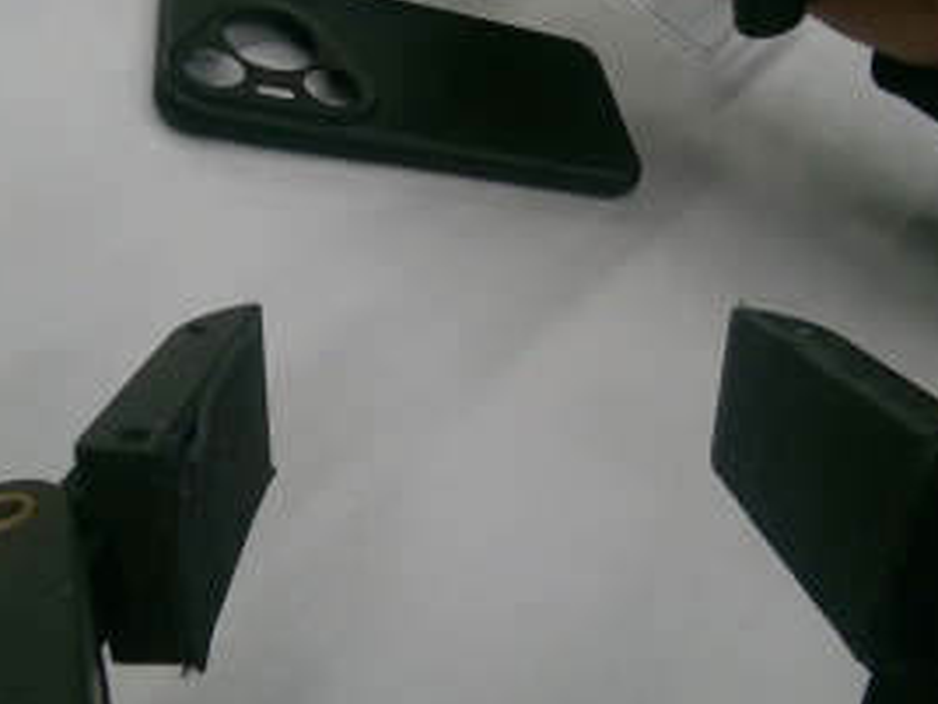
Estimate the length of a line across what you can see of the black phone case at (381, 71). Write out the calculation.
Actual size ≈ 16.1 cm
Edge pixels: (159, 38), (613, 107)
Apparent size = √((613 - 159)² + (107 - 38)²) = 459 px
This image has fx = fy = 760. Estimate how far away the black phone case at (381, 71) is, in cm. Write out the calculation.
Depth = focal length × actual size / apparent size = 760 × 16.1 / 459 = 26.7 cm
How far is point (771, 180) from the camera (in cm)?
31.3
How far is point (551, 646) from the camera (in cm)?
17.6
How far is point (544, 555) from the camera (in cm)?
18.8
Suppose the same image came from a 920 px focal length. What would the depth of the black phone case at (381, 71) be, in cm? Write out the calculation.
Depth = focal length × actual size / apparent size = 920 × 16.1 / 459 = 32.3 cm
